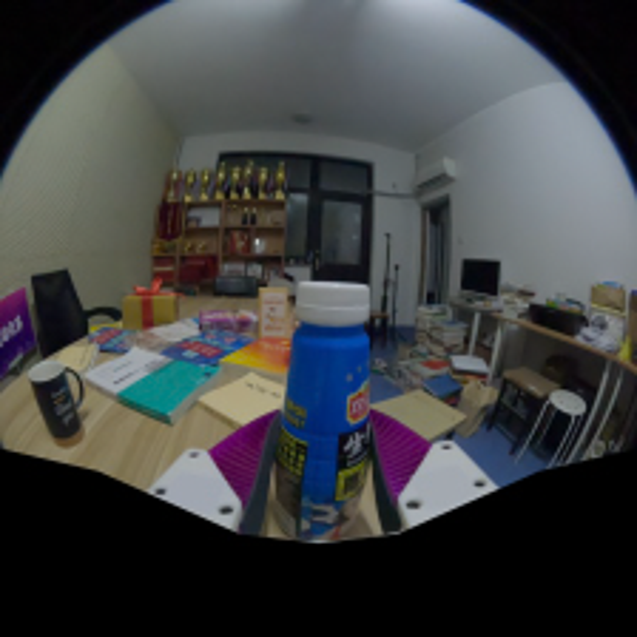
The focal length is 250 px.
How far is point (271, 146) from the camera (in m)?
2.955
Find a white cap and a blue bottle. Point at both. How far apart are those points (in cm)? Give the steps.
White cap: at (331, 300), depth ≈ 11.0 cm
Blue bottle: at (328, 408), depth ≈ 10.6 cm
Gap in the image plane ≈ 4.8 cm
Depth gap = 11.0 − 10.6 = 0.4 cm
Total distance = √(gap in the image plane² + depth gap²) = √(4.8² + 0.4²) = 4.8 cm
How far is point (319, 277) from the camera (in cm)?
350.4
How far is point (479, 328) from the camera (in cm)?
236.1
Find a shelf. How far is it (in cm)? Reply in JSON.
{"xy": [228, 217], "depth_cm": 294.2}
